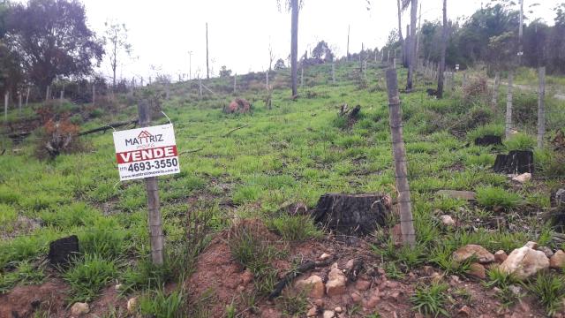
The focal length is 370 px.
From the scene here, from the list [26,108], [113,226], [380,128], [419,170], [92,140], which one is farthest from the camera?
[26,108]

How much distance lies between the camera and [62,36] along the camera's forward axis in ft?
83.2

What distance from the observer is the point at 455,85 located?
1595 centimetres

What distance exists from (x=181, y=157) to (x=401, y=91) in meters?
11.9

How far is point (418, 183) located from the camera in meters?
5.09

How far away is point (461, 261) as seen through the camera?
122 inches

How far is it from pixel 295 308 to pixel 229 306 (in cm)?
53

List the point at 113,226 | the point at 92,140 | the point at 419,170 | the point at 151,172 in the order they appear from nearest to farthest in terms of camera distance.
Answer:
1. the point at 151,172
2. the point at 113,226
3. the point at 419,170
4. the point at 92,140

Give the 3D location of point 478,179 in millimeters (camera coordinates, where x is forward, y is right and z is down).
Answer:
(4984, 2642, 280)

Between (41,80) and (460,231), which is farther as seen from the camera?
(41,80)

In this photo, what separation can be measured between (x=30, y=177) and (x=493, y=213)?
26.8ft

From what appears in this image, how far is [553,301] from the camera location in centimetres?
264

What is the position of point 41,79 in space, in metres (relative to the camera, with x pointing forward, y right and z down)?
(24.56, -16.07, -5.32)

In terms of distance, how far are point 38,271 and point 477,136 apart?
26.0 feet

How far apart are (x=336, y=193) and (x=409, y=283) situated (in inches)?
48.3

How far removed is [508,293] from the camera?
2.77 metres

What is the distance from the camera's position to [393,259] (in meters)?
3.32

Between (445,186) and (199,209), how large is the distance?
128 inches

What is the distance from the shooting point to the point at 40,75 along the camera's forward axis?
24.4 meters

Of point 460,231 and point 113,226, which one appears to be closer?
point 460,231

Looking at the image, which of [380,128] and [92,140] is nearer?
[380,128]

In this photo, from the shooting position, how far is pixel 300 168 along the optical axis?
7.05 metres

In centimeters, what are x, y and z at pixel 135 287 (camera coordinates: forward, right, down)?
(329, -131, 115)
